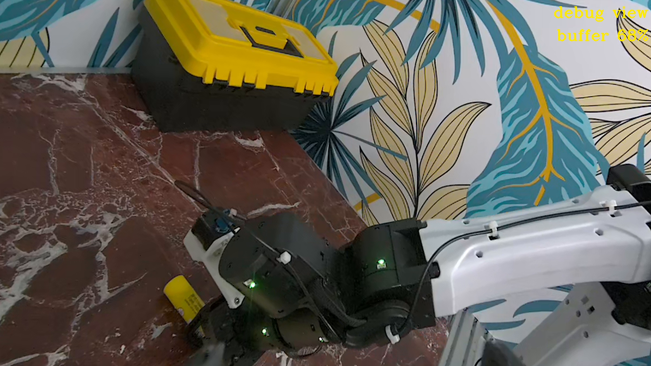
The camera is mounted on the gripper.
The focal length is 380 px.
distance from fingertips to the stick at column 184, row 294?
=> 41.2 cm
